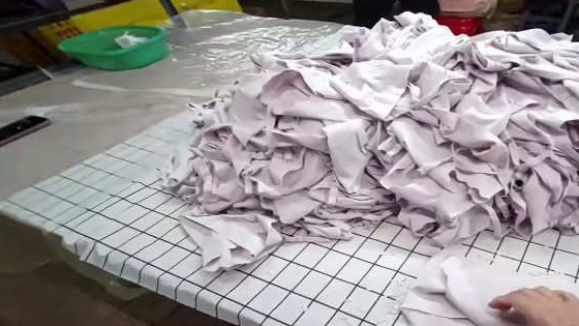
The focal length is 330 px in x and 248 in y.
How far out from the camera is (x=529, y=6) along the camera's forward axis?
2504 mm

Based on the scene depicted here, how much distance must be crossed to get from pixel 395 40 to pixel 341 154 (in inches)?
12.12

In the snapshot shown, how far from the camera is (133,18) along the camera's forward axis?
2.121 metres

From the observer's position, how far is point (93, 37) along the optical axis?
4.577 feet

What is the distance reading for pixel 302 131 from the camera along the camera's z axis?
1.711 feet

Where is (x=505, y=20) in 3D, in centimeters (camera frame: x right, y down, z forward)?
(171.7, -155.8, 254.5)

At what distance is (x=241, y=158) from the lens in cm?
58.5

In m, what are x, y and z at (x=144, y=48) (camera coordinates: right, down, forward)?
(-0.386, -0.426, 1.281)

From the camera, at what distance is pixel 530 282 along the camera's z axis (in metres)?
0.329

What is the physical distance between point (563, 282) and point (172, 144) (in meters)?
0.842

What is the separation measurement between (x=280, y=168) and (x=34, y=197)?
0.524 m

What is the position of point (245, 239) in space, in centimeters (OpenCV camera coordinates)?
(-6.3, 15.2, 51.8)

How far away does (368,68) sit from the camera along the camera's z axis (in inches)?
20.72

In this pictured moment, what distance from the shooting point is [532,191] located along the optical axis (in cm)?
36.7

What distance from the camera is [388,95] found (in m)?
0.491

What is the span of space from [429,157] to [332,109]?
167 millimetres
